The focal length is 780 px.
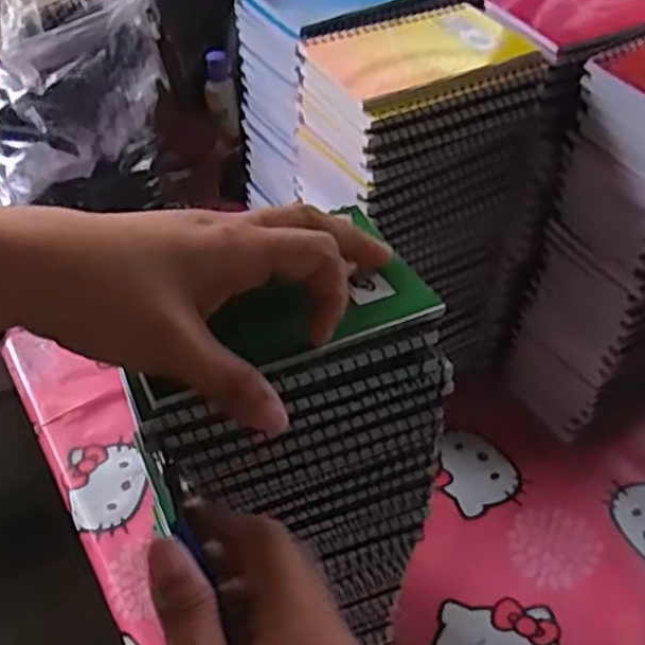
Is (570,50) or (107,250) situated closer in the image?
(107,250)

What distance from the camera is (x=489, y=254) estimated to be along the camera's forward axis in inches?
24.41

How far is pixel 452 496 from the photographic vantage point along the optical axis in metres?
0.608

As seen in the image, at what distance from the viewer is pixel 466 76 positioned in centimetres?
50.3

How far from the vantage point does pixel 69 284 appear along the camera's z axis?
0.272 meters

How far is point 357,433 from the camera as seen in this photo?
1.177 ft

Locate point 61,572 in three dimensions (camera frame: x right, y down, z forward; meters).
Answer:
(-0.442, 0.425, 1.273)

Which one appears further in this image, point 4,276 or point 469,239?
point 469,239

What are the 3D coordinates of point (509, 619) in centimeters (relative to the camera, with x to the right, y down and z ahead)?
(12.8, 20.4, 53.9)

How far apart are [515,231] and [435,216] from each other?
0.274 feet

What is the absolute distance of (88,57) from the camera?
0.675 meters

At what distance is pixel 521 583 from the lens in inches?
21.98

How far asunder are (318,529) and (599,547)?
0.283 metres

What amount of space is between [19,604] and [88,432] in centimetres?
78.6

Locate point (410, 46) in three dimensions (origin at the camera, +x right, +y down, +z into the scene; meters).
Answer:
(0.056, -0.180, 0.533)

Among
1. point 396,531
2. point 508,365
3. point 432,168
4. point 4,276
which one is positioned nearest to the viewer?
point 4,276

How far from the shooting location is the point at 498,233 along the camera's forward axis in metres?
0.604

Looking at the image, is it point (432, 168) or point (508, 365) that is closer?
point (432, 168)

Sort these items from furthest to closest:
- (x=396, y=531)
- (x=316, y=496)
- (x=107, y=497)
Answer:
(x=107, y=497) > (x=396, y=531) > (x=316, y=496)

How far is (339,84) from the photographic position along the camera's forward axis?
0.501m

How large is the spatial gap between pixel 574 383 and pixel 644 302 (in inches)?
4.05

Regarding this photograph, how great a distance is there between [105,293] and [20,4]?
52.3cm

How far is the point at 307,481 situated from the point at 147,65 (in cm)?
52.6
